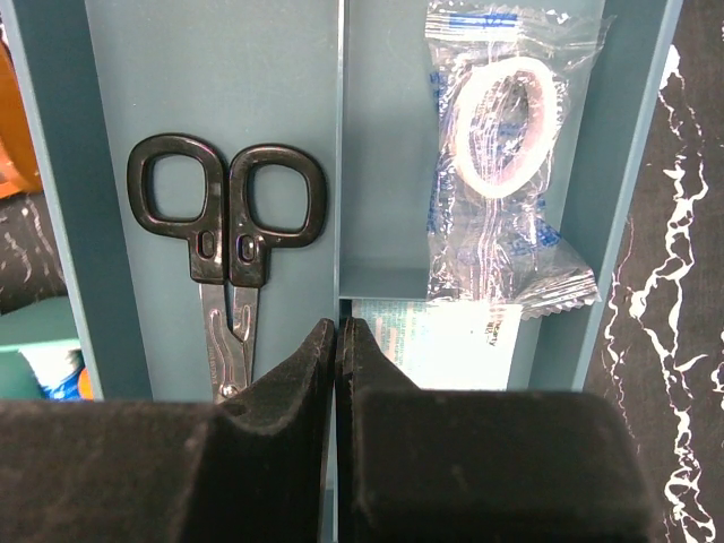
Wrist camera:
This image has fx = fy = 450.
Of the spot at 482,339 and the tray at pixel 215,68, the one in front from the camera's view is the tray at pixel 215,68.
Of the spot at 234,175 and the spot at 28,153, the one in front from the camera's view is the spot at 234,175.
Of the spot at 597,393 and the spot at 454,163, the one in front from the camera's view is the spot at 454,163.
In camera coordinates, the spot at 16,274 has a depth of 36.2 centimeters.
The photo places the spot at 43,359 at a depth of 32.5 centimeters.
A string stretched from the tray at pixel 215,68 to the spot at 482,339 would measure 12.2 centimeters.
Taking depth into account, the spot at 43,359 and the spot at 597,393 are 42.3 centimeters apart.
